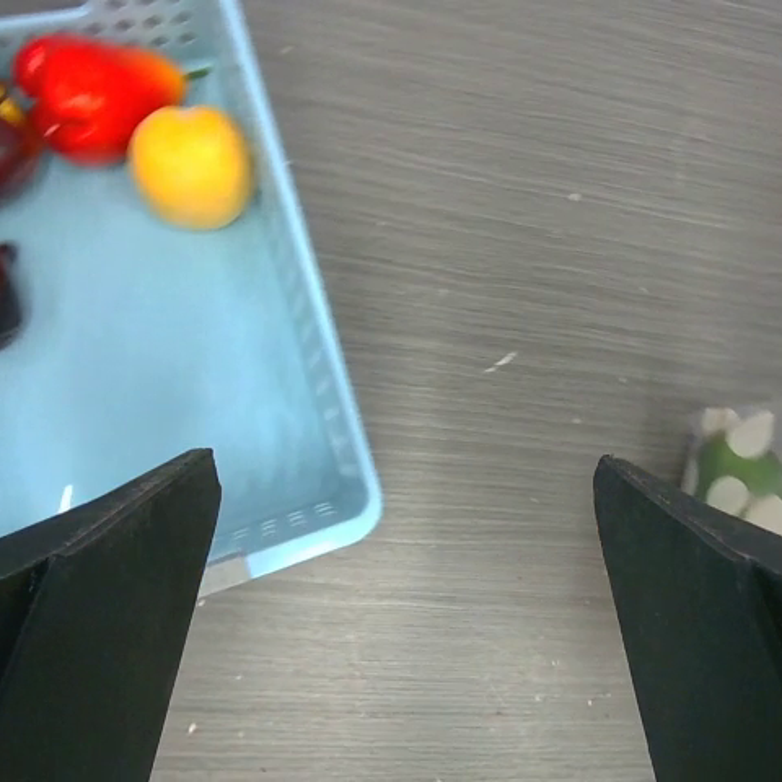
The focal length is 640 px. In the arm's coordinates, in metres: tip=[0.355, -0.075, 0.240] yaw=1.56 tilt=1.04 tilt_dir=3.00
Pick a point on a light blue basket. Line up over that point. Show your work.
Light blue basket: pixel (170, 341)
Going straight down, the gripper lands at: (320, 477)
Offset right in the image ≈ -0.086 m
Offset up in the image ≈ 0.073 m
Image right, in the arm's axes = (cos(yaw), sin(yaw)) = (cos(1.56), sin(1.56)) = (0.011, 1.000)
Image up, in the arm's axes = (-sin(yaw), cos(yaw)) = (-1.000, 0.011)
Move = offset right * image right + offset up * image up = -0.086 * (0.011, 1.000) + 0.073 * (-1.000, 0.011) = (-0.074, -0.085) m
Goal = tip + move = (0.355, -0.075) + (-0.074, -0.085) = (0.281, -0.160) m
Length of the move = sqrt((-0.074)^2 + (-0.085)^2) = 0.113 m
Already lined up (within 0.02 m)? 0.113 >= 0.02, so no
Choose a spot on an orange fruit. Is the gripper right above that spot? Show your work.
Orange fruit: pixel (188, 153)
Going straight down, the gripper lands at: (320, 477)
Offset right in the image ≈ -0.075 m
Offset up in the image ≈ 0.152 m
Image right, in the arm's axes = (cos(yaw), sin(yaw)) = (cos(1.56), sin(1.56)) = (0.011, 1.000)
Image up, in the arm's axes = (-sin(yaw), cos(yaw)) = (-1.000, 0.011)
Move = offset right * image right + offset up * image up = -0.075 * (0.011, 1.000) + 0.152 * (-1.000, 0.011) = (-0.153, -0.073) m
Goal = tip + move = (0.355, -0.075) + (-0.153, -0.073) = (0.202, -0.148) m
Length of the move = sqrt((-0.153)^2 + (-0.073)^2) = 0.170 m
Lined up (within 0.02 m)? 0.170 >= 0.02, so no
